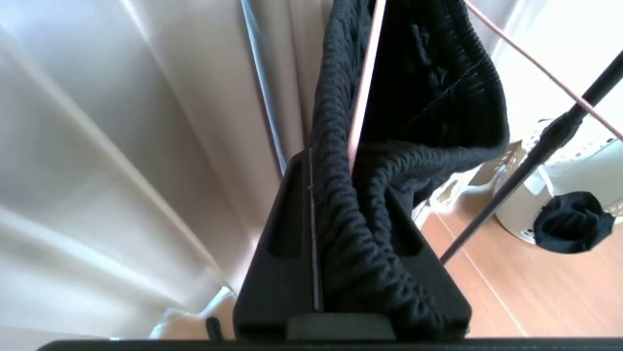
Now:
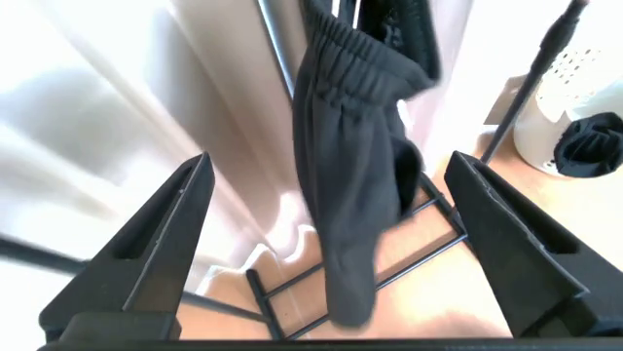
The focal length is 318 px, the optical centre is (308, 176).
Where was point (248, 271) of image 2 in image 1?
[209, 319]
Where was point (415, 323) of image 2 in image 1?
out of view
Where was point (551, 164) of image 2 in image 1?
[528, 233]
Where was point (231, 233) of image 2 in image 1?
[191, 275]
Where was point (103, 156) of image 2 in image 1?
[51, 199]
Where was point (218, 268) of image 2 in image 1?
[175, 312]
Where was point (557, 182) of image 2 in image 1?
[533, 251]
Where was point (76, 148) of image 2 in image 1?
[17, 190]
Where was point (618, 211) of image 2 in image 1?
[589, 287]
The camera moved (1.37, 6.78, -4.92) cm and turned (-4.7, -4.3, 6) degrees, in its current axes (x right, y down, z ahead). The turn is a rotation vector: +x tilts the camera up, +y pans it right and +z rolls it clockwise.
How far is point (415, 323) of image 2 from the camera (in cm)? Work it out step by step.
In image 1: out of view, so can't triangulate
Estimated depth ≈ 102.5 cm
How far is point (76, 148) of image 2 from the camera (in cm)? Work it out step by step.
In image 1: (17, 190)
Lens distortion: small
Corrected for the turn = (17, 190) rotated by (4.7, 4.3, -6) degrees = (61, 191)
Shift in y = 191 - 148 = 43 px
Pixels from centre = 191 - 176 = 15 px
Depth = (focal length * move down - pixels from centre * move ahead) / shift = (318 * 6.78 - 15 * (-4.92)) / 43 = (2156.04 - (-73.8)) / 43 = 2229.84 / 43 = 51.9 cm
